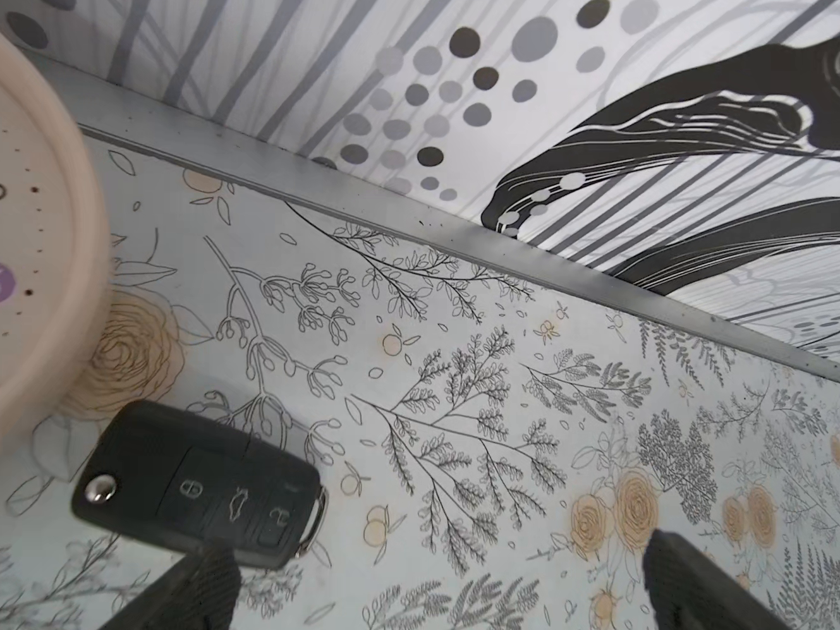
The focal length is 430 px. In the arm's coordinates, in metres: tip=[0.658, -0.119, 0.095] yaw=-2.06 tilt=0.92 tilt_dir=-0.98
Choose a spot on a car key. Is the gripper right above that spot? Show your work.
Car key: pixel (197, 488)
Going straight down, the gripper lands at: (326, 515)
Error right in the image ~ -0.044 m
Error up in the image ~ 0.011 m
Image right, in the arm's axes = (cos(yaw), sin(yaw)) = (cos(-2.06), sin(-2.06)) = (-0.470, -0.883)
Image up, in the arm's axes = (-sin(yaw), cos(yaw)) = (0.883, -0.470)
Move = error right * image right + error up * image up = -0.044 * (-0.470, -0.883) + 0.011 * (0.883, -0.470) = (0.030, 0.034) m
New position = tip + move = (0.658, -0.119) + (0.030, 0.034) = (0.688, -0.085) m
Distance to move = sqrt(0.030**2 + 0.034**2) = 0.045 m
Lined up (within 0.02 m)? 0.045 >= 0.02, so no
